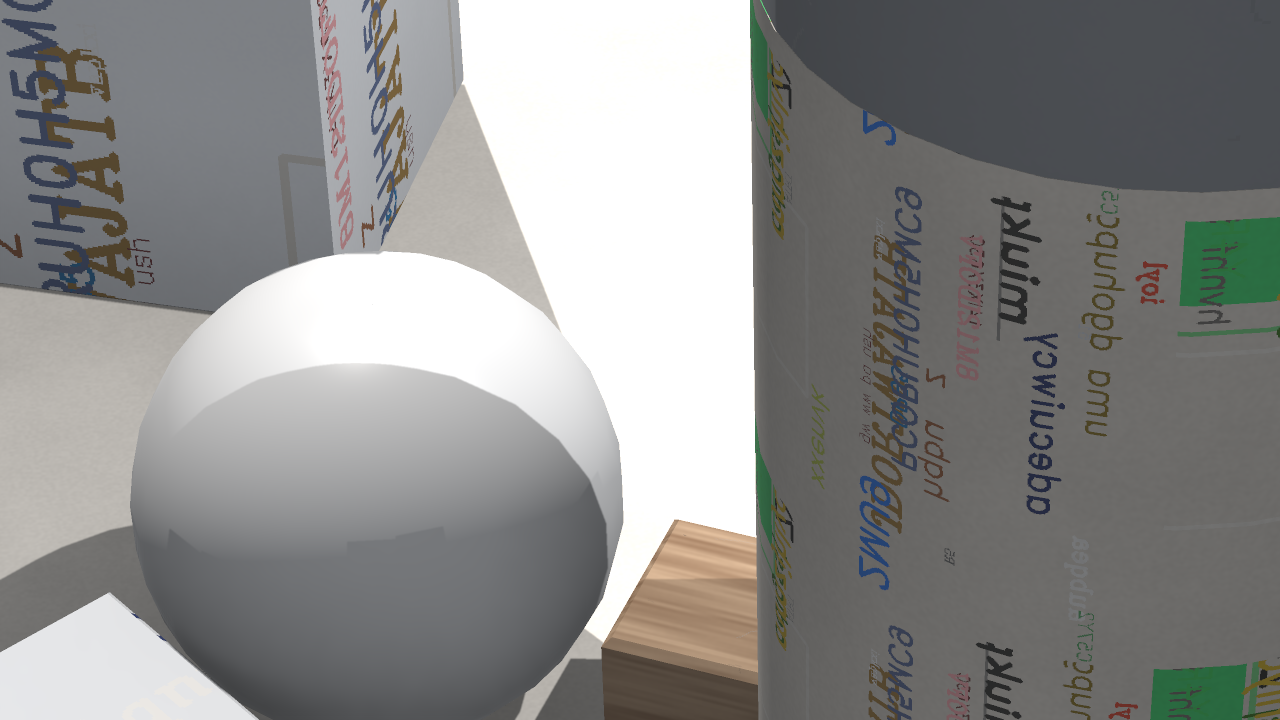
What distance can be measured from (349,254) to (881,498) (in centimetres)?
13.0

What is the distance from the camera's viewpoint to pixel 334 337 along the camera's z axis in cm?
52.3

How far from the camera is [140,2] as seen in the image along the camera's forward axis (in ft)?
1.97

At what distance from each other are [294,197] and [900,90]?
23.1 cm

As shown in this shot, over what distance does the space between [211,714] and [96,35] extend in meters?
0.13

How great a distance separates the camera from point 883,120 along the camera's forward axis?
1.322ft

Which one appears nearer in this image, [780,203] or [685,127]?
[780,203]

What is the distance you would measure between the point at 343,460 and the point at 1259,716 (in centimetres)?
13.3

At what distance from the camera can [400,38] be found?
642 millimetres

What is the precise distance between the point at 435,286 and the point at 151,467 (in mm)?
44

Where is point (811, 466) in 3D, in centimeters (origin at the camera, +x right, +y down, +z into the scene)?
(1.9, 1.2, 44.3)

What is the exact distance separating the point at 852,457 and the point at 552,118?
0.819 feet

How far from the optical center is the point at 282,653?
52.3cm

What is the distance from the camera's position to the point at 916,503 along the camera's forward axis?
429 millimetres

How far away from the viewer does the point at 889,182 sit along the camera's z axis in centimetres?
40.7

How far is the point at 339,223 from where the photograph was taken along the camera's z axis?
622mm

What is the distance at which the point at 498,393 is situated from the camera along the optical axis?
523 millimetres

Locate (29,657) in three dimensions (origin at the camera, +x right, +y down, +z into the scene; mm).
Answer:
(-80, 39, 531)

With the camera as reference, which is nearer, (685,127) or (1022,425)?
(1022,425)

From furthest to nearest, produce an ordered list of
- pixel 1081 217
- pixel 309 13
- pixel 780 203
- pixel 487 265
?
pixel 487 265 > pixel 309 13 > pixel 780 203 > pixel 1081 217

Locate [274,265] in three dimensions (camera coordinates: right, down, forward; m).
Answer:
(-0.057, -0.015, 0.626)

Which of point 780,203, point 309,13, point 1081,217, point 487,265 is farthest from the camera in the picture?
point 487,265

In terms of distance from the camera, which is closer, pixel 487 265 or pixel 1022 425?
pixel 1022 425
